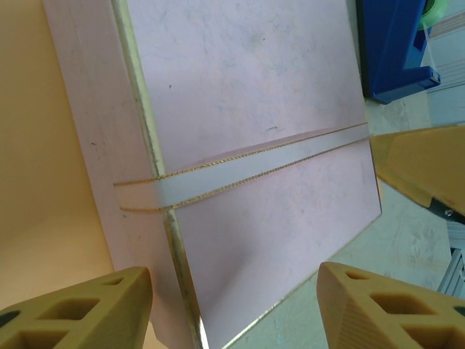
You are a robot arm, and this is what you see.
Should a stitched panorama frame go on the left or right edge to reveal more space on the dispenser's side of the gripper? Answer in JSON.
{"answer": "right"}
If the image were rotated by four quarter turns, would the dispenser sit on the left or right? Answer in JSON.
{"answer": "right"}
